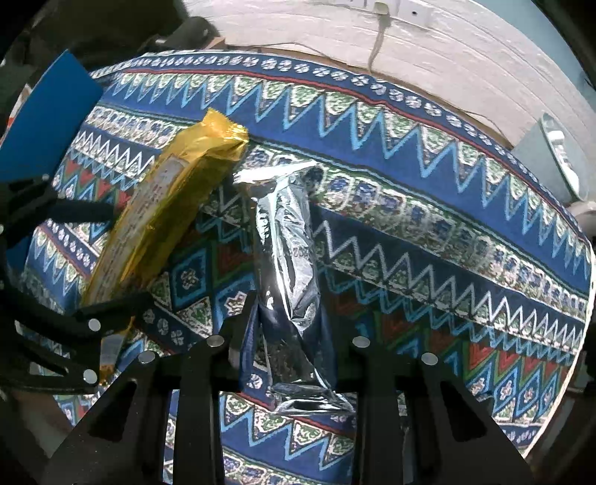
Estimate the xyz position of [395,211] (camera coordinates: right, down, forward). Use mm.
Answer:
(60, -17, 120)

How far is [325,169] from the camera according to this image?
0.424 ft

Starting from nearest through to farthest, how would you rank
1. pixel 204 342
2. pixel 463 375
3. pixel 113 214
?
pixel 204 342
pixel 463 375
pixel 113 214

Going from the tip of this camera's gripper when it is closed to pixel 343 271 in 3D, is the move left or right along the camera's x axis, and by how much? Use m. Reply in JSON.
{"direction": "right", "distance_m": 0.029}

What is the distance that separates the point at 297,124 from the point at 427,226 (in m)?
0.101

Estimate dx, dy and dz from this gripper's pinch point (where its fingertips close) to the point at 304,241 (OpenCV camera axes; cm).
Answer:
(0.6, -3.7, -2.0)

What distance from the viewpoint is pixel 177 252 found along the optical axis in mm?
138

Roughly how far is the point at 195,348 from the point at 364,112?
15.2 cm

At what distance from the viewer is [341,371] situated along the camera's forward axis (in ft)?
0.219

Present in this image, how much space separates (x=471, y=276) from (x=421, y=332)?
47 millimetres

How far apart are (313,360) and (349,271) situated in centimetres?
5.3

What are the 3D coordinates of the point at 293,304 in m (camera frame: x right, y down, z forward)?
(0.002, 0.028, 0.100)

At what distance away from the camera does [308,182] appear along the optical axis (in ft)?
0.429

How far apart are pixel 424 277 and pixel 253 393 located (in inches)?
4.78

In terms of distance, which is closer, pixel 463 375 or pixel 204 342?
pixel 204 342

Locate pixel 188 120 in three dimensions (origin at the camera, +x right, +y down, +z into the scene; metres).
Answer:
(-0.078, -0.094, 0.148)

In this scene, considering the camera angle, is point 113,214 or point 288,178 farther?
point 113,214

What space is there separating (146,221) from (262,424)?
14.0 centimetres

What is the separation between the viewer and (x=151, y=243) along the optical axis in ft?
0.386

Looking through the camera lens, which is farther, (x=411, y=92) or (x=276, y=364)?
(x=411, y=92)

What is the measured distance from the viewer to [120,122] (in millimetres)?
155

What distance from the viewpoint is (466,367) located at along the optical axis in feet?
0.322

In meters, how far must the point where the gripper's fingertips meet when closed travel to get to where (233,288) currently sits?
0.035

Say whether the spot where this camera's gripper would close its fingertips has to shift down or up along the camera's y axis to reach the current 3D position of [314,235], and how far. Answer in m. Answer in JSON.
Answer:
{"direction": "up", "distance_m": 0.040}

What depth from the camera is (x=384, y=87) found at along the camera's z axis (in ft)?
0.385

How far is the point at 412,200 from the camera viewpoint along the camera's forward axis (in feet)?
0.387

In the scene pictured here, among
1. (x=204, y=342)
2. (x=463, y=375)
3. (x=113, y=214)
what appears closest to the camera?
(x=204, y=342)
